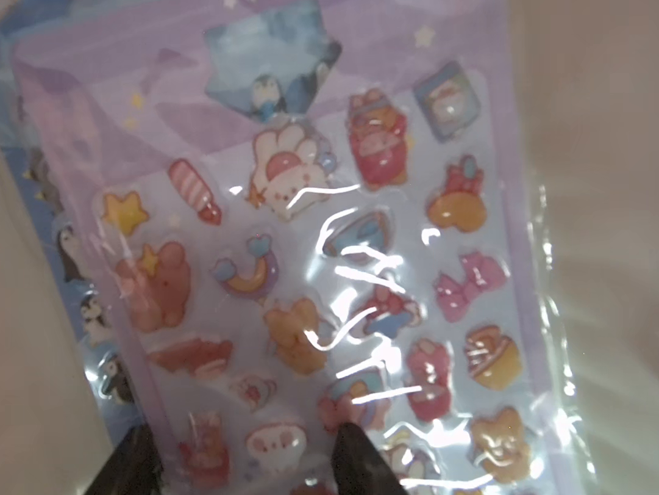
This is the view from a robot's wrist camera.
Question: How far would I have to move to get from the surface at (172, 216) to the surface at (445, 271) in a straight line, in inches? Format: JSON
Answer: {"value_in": 2.7}

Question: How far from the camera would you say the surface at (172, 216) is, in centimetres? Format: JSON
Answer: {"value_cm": 8.6}

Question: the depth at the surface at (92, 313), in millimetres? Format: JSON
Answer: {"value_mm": 87}

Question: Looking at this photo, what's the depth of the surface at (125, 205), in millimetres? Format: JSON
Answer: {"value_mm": 82}

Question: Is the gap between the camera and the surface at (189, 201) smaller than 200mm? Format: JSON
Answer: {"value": true}

